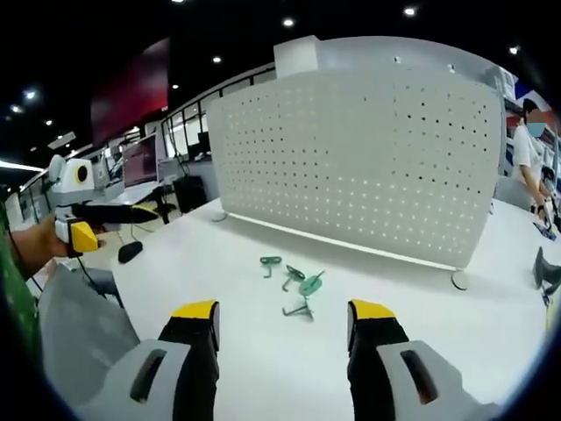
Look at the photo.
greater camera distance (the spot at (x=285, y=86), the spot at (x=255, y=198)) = The spot at (x=255, y=198)
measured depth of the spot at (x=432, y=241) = 275 millimetres
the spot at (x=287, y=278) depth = 331 millimetres
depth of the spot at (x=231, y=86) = 3550 millimetres
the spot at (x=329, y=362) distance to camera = 177 millimetres
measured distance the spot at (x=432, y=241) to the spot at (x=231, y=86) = 4848 millimetres
